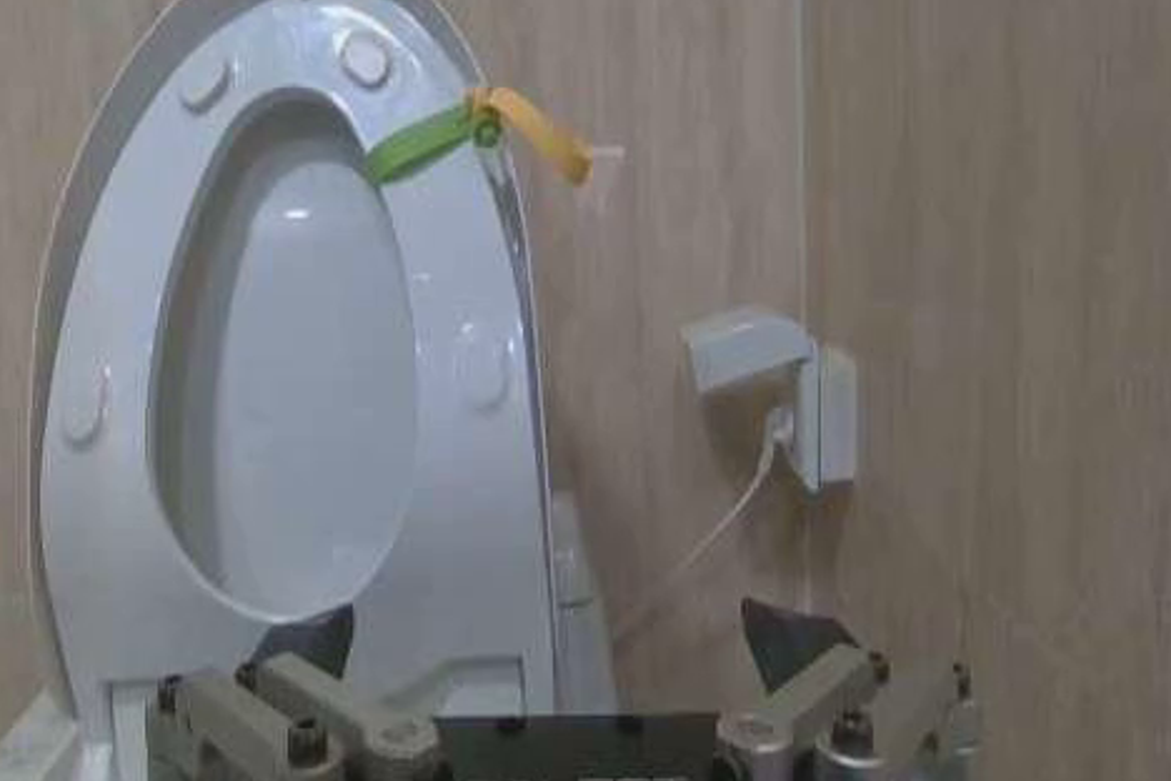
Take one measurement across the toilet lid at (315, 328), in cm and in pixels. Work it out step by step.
Actual size ≈ 37.2 cm
Edge pixels: (35, 346), (532, 315)
Size in pixels = sqrt((532 - 35)^2 + (346 - 315)^2) = 498 px
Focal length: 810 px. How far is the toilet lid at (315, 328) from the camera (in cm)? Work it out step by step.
Depth = focal length * actual size / size in pixels = 810 * 37.2 / 498 = 60.5 cm
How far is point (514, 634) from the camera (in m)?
0.581
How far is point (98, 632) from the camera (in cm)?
59.9
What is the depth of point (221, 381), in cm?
64.7
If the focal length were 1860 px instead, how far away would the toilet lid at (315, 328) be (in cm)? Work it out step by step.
Depth = focal length * actual size / size in pixels = 1860 * 37.2 / 498 = 138.9 cm
